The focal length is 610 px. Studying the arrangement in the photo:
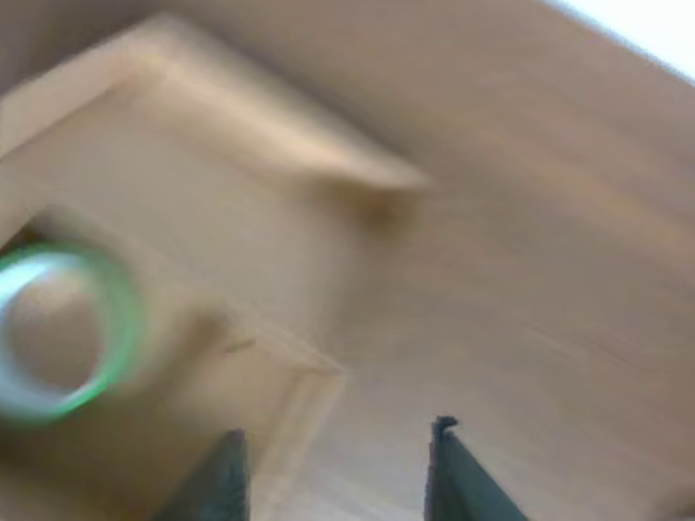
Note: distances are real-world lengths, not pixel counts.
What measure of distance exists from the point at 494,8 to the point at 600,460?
341 mm

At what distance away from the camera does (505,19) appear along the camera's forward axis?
17.98 inches

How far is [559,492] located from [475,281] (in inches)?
6.16

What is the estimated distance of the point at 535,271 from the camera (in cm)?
43.9

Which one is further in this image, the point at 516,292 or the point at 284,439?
the point at 516,292

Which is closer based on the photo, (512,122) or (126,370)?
(126,370)

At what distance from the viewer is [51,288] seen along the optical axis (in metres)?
0.380

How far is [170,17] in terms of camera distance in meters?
0.413

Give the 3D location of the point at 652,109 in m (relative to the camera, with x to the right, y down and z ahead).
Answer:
(0.239, -0.119, 0.470)

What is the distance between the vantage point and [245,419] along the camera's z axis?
394mm

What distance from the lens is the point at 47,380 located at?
14.75 inches

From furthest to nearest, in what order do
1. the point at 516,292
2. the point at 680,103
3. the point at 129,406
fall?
the point at 680,103 → the point at 516,292 → the point at 129,406

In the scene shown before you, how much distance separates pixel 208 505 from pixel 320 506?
1.155ft

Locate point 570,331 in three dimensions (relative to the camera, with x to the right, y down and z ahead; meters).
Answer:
(0.160, 0.051, 0.439)

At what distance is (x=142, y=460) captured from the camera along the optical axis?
14.96 inches

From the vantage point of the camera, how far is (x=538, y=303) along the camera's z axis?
1.434 feet

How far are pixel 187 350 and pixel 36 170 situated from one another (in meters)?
0.145

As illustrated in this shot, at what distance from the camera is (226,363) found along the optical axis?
0.395m

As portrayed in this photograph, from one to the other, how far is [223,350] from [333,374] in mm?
74

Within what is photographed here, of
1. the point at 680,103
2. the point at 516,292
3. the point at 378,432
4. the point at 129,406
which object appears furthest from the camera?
the point at 680,103

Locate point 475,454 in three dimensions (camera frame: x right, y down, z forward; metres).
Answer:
(0.087, 0.132, 0.418)

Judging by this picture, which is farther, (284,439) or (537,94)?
(537,94)

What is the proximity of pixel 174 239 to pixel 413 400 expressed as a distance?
0.190 m
